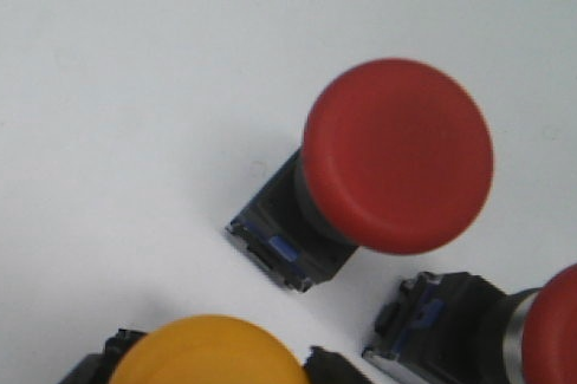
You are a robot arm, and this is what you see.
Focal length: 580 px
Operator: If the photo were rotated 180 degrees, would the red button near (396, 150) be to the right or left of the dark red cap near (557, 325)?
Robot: right
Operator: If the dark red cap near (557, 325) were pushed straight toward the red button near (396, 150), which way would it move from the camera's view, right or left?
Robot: left
